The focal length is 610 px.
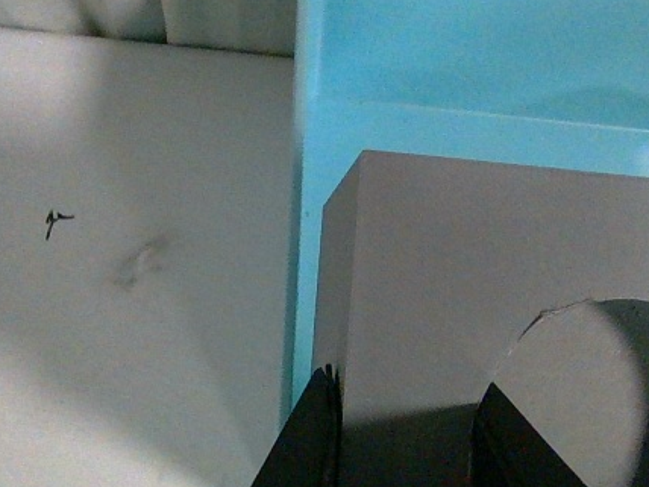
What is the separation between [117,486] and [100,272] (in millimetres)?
95

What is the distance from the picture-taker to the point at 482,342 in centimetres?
8.8

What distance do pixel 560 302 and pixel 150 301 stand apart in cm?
22.4

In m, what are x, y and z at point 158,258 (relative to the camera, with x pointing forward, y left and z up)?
(0.290, 0.079, -0.007)

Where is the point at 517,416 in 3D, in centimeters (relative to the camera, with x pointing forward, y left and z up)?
(8.6, -2.8, -2.5)

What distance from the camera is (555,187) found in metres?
0.092

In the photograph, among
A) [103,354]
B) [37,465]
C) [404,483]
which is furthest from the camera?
[103,354]

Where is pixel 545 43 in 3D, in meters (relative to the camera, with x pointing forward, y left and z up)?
(0.295, -0.108, 0.098)

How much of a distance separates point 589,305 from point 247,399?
0.624 ft

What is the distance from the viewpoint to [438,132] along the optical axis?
0.335 meters

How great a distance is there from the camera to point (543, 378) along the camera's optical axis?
104mm

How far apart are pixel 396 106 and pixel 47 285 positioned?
0.202 metres

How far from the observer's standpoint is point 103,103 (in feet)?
1.053

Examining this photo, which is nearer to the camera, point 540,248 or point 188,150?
point 540,248

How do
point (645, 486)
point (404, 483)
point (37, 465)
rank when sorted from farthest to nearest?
point (37, 465) > point (645, 486) > point (404, 483)

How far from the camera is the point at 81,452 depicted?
251 millimetres

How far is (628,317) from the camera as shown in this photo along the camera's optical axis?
105 millimetres

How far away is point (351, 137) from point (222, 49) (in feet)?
0.298

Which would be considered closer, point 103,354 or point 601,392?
point 601,392

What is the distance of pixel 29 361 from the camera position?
263mm

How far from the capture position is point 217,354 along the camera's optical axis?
274 millimetres

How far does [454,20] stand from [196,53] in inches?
5.69
